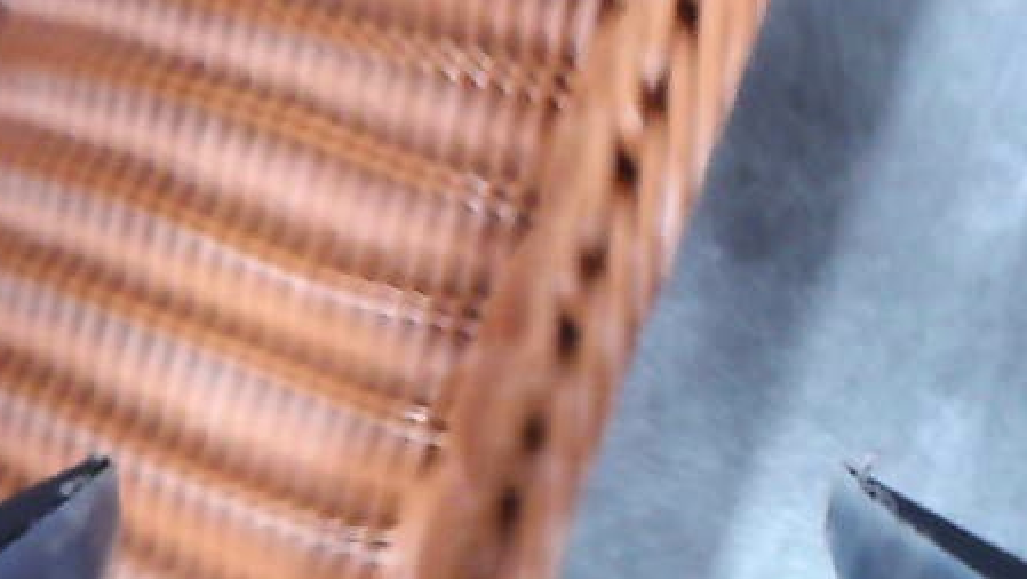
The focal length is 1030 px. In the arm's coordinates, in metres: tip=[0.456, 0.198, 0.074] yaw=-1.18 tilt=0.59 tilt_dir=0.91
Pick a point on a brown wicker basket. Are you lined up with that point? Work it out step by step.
Brown wicker basket: at (241, 106)
Spot straight below the gripper: (495, 486)
Gap right in the image ~ -0.068 m
Gap up in the image ~ 0.070 m
Image right, in the arm's axes = (cos(yaw), sin(yaw)) = (cos(-1.18), sin(-1.18)) = (0.381, -0.925)
Image up, in the arm's axes = (-sin(yaw), cos(yaw)) = (0.925, 0.381)
Move = gap right * image right + gap up * image up = -0.068 * (0.381, -0.925) + 0.070 * (0.925, 0.381) = (0.039, 0.090) m
Target = tip + move = (0.456, 0.198) + (0.039, 0.090) = (0.495, 0.288) m
Length of the move = sqrt(0.039**2 + 0.090**2) = 0.098 m
Lined up (within 0.02 m)? 0.098 >= 0.02, so no
